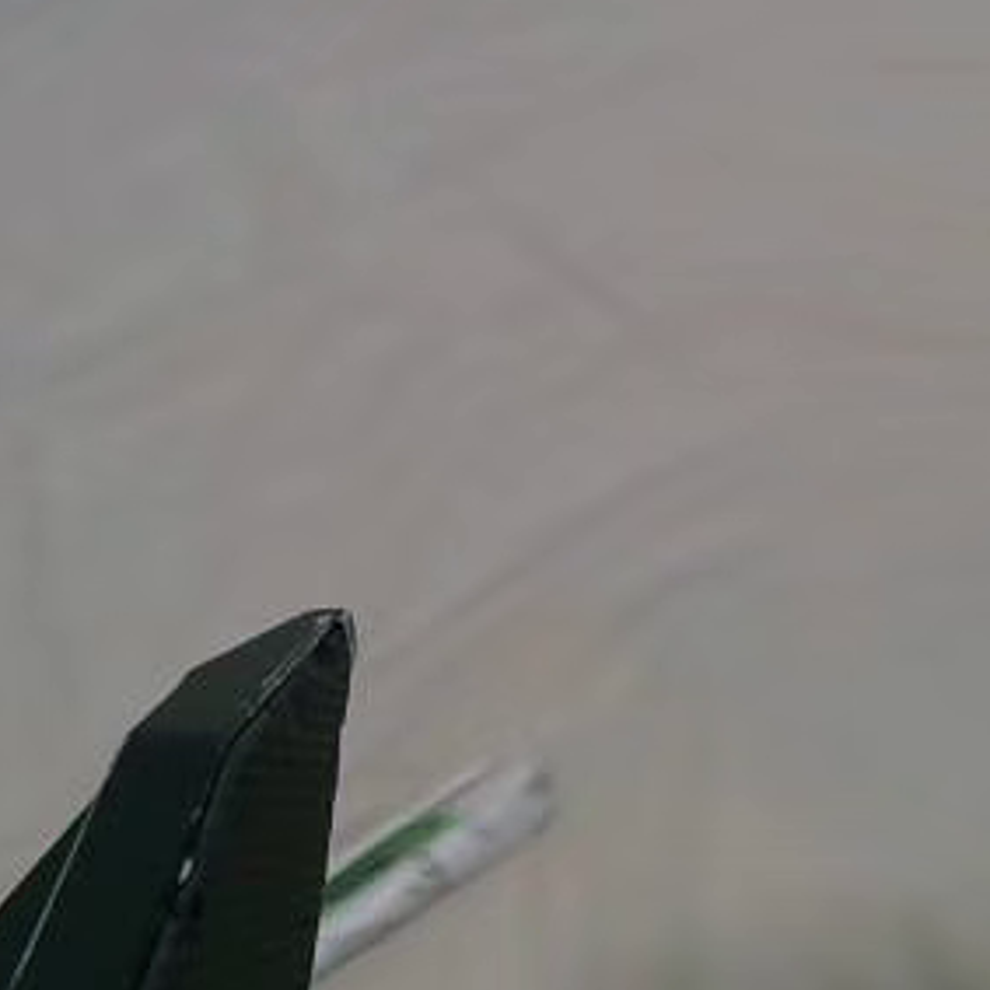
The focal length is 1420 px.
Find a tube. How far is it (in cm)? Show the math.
Pixel: (425, 858)
Opposite edges: (392, 818), (444, 893)
Span in the image = √((444 − 392)² + (893 − 818)²) = 91 px
Actual span ≈ 2.7 cm
Depth = focal length × actual span / span in the image = 1420 × 2.7 / 91 = 42.1 cm
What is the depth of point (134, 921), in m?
0.073
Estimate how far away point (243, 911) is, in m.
0.083
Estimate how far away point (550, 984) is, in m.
0.395
